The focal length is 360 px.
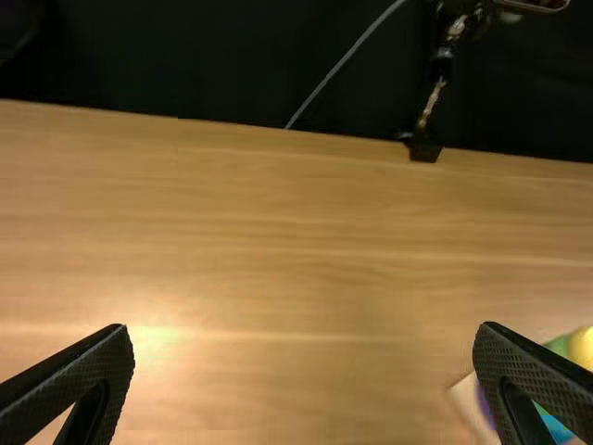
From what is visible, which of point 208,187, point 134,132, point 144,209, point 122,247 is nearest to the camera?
point 122,247

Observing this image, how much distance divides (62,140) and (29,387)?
1.779 ft

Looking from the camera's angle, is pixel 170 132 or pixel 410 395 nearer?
pixel 410 395

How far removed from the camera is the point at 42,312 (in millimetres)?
342

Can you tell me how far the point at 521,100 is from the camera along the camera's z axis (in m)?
0.692

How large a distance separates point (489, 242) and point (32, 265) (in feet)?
1.811

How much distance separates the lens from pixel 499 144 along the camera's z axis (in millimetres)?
761

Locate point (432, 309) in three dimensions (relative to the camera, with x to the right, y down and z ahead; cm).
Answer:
(15.1, 10.1, 41.1)

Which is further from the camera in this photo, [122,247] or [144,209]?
[144,209]

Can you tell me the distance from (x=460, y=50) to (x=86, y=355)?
72.7cm

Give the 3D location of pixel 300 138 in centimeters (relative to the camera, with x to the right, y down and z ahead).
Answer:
(0.2, -13.2, 58.4)

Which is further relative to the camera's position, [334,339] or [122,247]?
[122,247]

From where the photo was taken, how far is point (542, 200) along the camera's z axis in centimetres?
57.4

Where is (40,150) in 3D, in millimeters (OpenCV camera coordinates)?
(-347, -94, 480)

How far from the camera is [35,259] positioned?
378 millimetres

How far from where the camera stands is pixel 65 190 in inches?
17.46

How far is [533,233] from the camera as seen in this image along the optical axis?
0.521 m

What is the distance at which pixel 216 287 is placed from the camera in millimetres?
389

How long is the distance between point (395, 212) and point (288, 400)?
0.288 meters

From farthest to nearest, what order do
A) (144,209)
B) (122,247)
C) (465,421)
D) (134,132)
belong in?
(134,132) > (144,209) > (122,247) > (465,421)

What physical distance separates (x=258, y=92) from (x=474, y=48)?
1.269 ft

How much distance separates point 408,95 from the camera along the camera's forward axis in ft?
2.116

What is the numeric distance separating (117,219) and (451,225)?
0.436 metres
